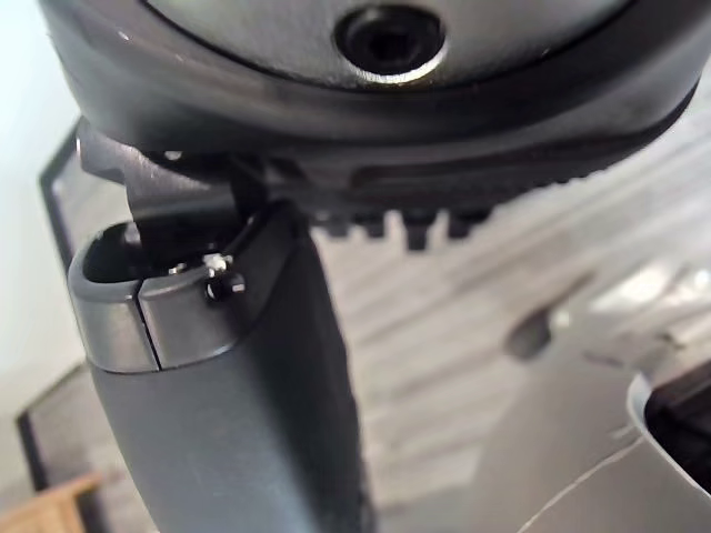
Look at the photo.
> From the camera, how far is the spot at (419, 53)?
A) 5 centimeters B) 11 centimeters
A
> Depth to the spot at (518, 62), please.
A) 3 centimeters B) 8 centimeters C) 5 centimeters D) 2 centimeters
C
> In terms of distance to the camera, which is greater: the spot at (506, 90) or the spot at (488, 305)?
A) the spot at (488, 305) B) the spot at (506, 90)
A
